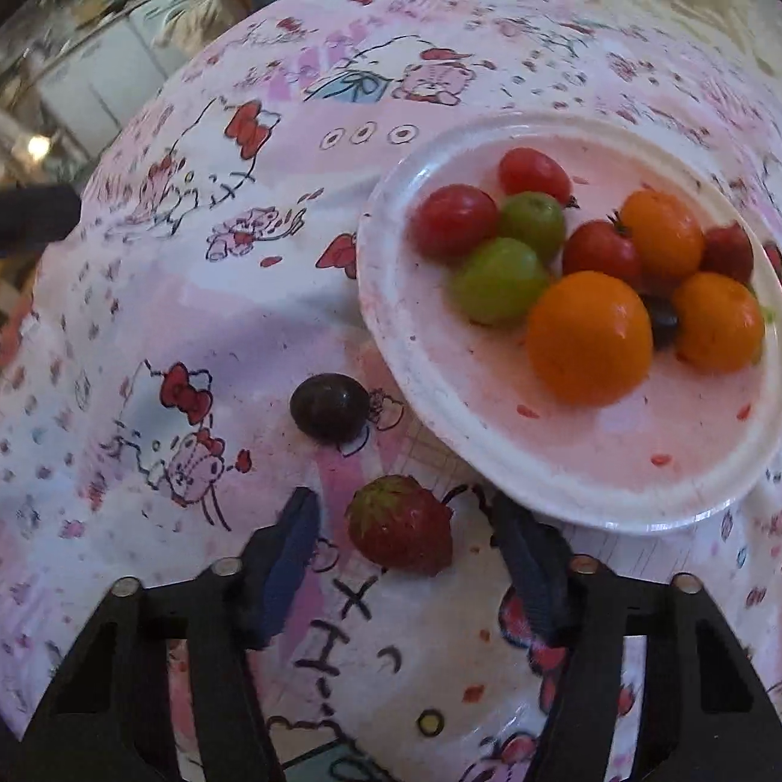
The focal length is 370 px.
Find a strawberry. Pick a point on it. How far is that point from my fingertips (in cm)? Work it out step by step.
Where the fingertips would meet: at (408, 502), depth ≈ 12.9 cm
Strawberry: at (398, 525), depth ≈ 9.9 cm
Forward = object depth - fingertip depth = 9.9 - 12.9 = -3.0 cm
Right of the fingertips ≈ -0.3 cm
Down from the fingertips ≈ -0.2 cm
Distance = √(forward² + right² + down²) = √((-3.0)² + (-0.3)² + (-0.2)²) = 3.0 cm
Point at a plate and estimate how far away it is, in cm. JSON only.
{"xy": [659, 460], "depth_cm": 10.9}
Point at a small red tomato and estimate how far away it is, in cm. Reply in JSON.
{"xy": [526, 169], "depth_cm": 13.2}
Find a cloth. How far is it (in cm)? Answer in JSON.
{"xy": [121, 432], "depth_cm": 12.5}
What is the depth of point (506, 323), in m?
0.128
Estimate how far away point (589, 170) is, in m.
0.148
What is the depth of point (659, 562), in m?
0.101
